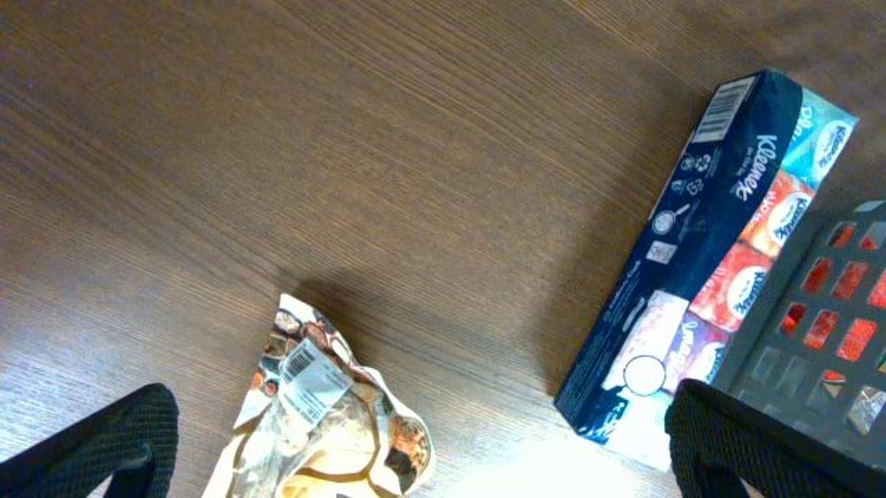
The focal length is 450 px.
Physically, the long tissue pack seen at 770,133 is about 262 mm in length.
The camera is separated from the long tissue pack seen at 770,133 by 279 mm.
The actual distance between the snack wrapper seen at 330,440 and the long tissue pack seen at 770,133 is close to 332 mm.
